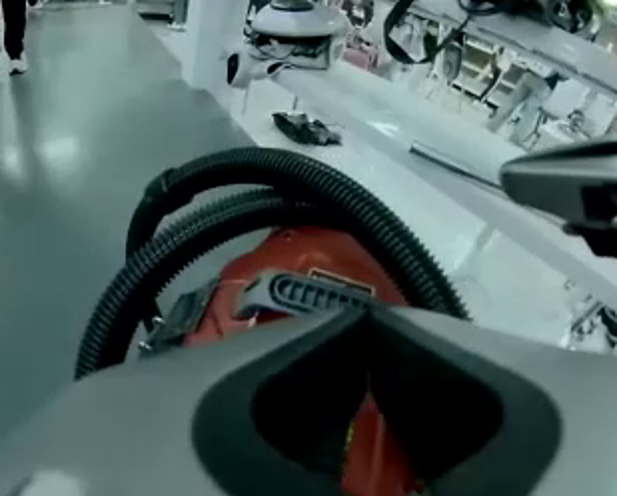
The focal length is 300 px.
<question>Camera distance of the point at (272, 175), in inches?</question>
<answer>Approximately 11.0 in.</answer>
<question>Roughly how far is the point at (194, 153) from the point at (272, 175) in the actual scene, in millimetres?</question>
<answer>Approximately 935 mm.</answer>
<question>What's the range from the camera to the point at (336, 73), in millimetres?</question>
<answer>Approximately 1147 mm.</answer>
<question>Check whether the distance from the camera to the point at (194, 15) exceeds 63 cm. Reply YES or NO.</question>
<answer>YES.</answer>
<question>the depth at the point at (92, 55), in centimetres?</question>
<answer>Approximately 156.5 cm.</answer>
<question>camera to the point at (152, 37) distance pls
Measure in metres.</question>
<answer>Approximately 2.072 m.</answer>
